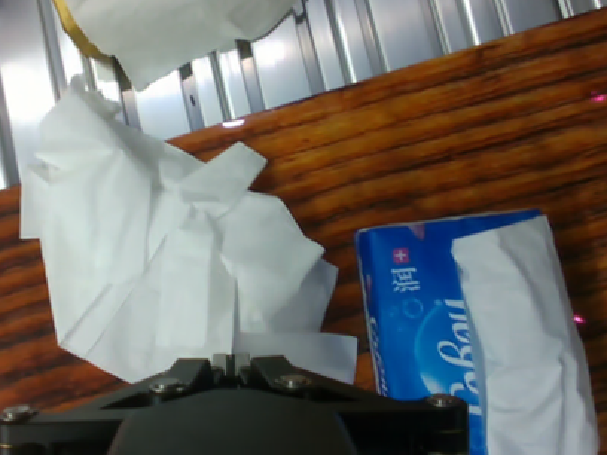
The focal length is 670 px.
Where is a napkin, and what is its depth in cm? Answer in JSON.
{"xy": [189, 275], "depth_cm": 37.2}
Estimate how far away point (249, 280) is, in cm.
37.1
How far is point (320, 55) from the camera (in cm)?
42.3
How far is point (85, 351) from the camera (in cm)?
39.8
